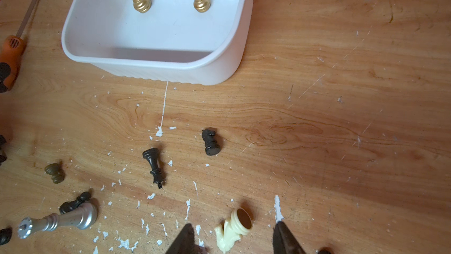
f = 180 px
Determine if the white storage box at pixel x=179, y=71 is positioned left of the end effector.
yes
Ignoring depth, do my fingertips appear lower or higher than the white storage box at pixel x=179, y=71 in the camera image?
lower
